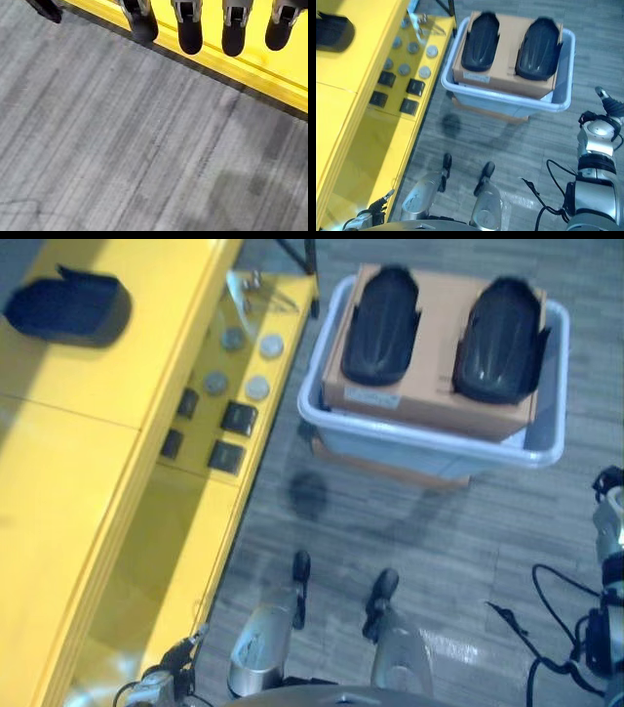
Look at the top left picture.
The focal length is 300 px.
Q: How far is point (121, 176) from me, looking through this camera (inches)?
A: 25.7 in
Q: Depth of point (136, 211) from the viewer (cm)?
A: 62.9 cm
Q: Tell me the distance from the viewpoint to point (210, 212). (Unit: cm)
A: 58.8 cm
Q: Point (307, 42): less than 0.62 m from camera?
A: yes
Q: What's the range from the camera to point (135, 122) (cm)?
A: 67.2 cm
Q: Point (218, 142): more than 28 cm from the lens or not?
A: yes
